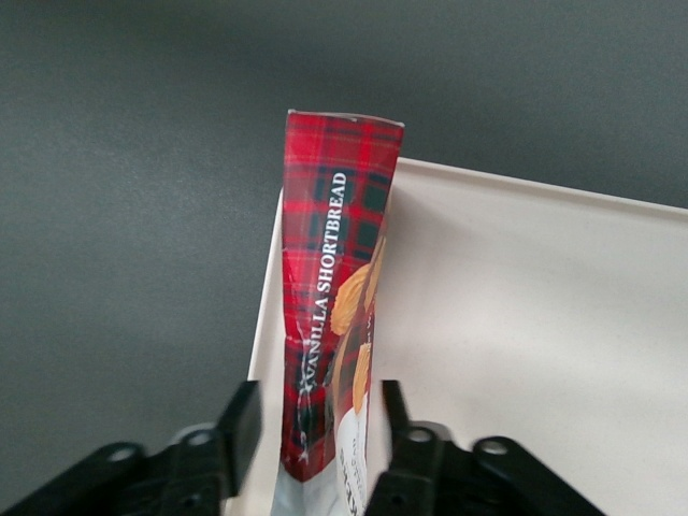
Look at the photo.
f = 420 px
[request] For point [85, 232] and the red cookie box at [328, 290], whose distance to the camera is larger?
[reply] point [85, 232]
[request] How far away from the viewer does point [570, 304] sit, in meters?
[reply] 0.250
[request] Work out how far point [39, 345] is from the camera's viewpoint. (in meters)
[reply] 0.243
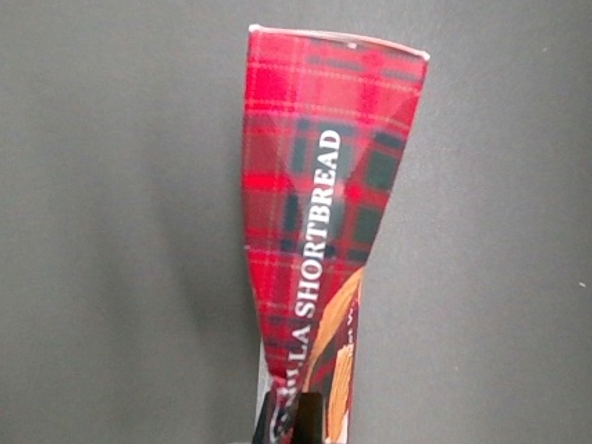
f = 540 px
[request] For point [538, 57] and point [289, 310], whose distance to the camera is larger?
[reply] point [538, 57]
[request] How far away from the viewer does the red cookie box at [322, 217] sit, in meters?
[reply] 0.128
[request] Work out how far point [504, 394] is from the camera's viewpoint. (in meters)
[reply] 0.304
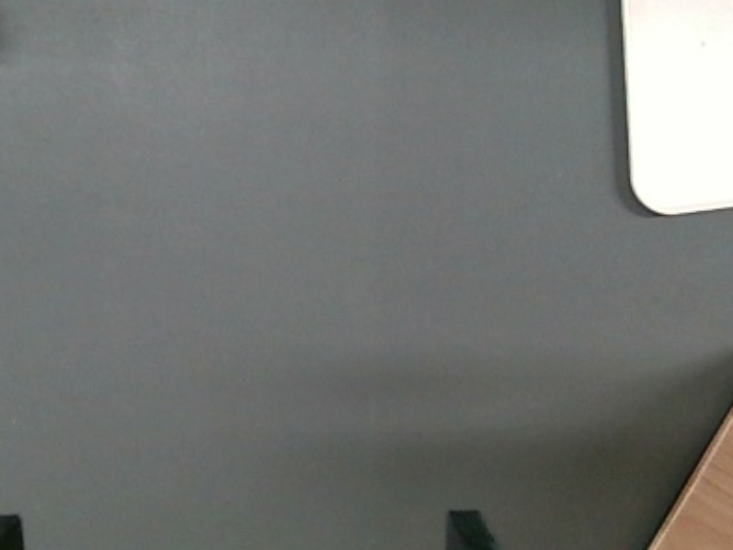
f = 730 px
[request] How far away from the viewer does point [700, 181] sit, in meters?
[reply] 0.646
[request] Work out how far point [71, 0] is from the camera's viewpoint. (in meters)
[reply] 0.564
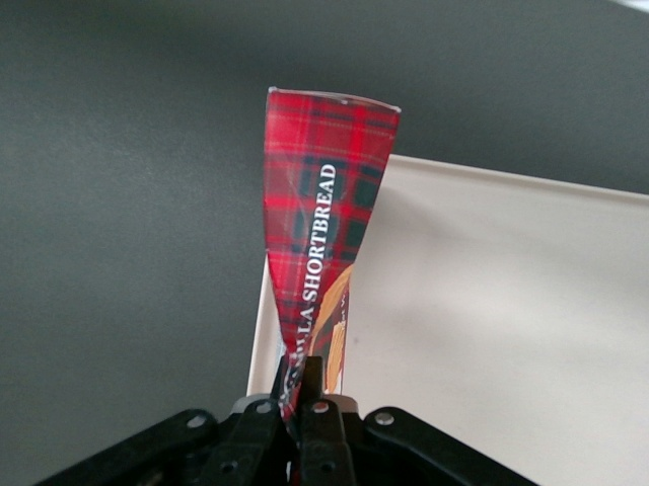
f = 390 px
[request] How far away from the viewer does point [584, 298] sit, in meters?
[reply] 0.285
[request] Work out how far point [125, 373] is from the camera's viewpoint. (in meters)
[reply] 0.273
